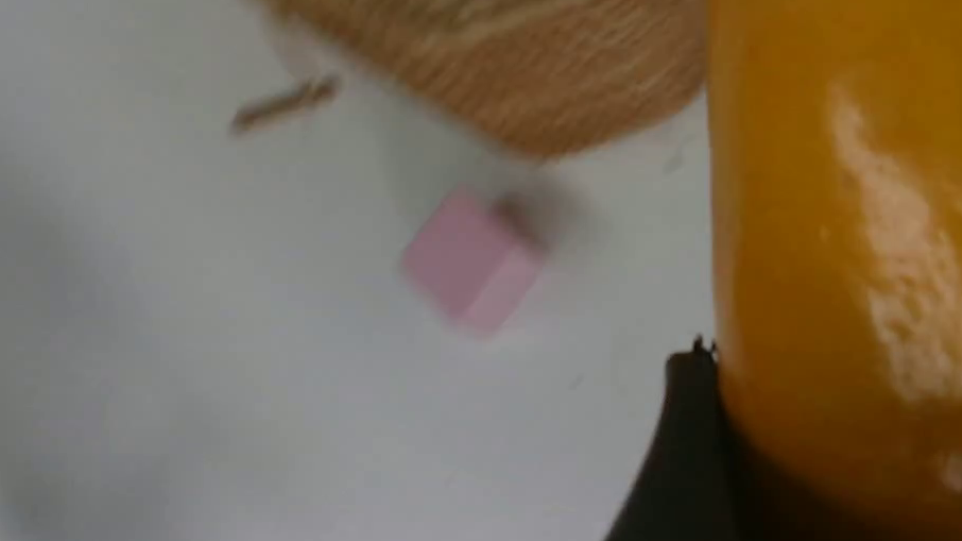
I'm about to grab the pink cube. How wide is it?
4.7 centimeters
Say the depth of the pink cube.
34.7 centimeters
